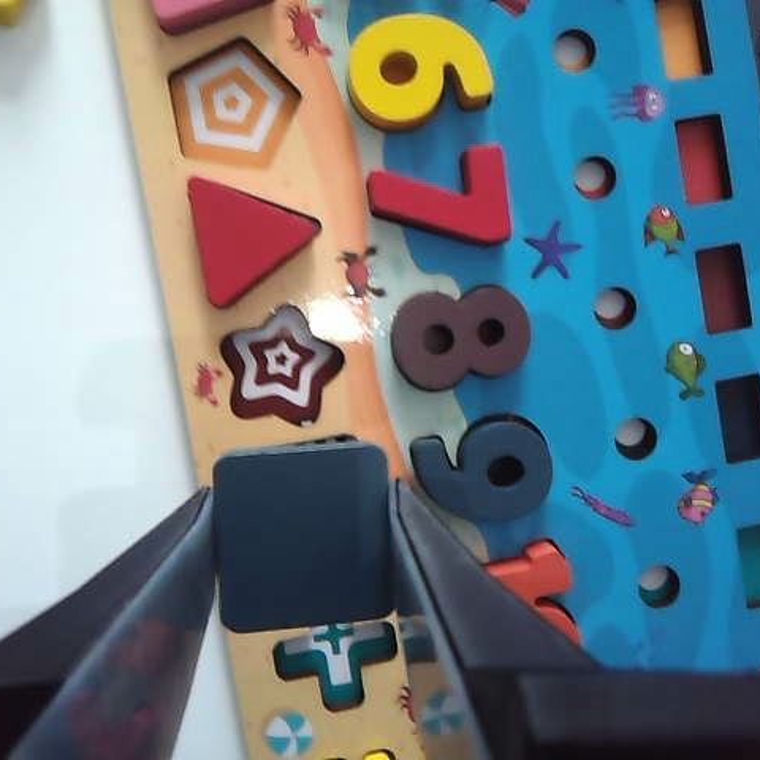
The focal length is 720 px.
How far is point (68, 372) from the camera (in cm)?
20.9
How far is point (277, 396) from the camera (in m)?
0.213
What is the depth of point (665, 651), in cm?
21.9
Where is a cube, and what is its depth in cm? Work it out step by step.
Pixel: (303, 534)
Endpoints: (294, 446), (312, 625)
Size in the image = √((312 - 294)² + (625 - 446)²) = 180 px
Physical size ≈ 2.9 cm
Depth = focal length · physical size / size in the image = 720 · 2.9 / 180 = 11.6 cm
